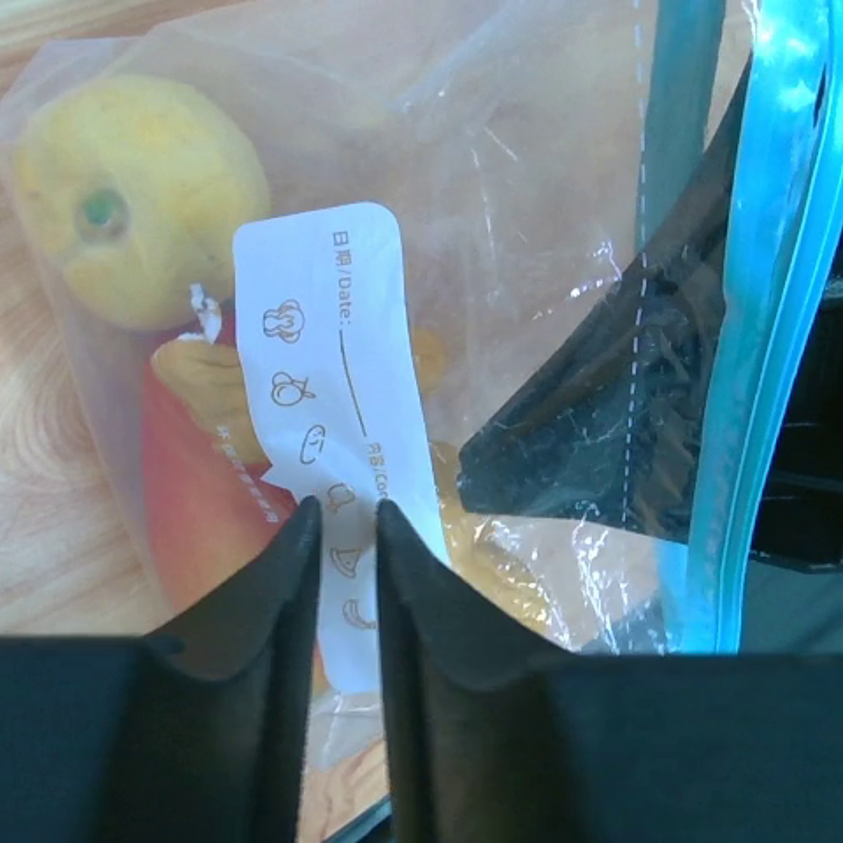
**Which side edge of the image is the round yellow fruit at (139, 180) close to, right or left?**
left

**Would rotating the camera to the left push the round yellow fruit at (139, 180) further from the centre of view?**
no

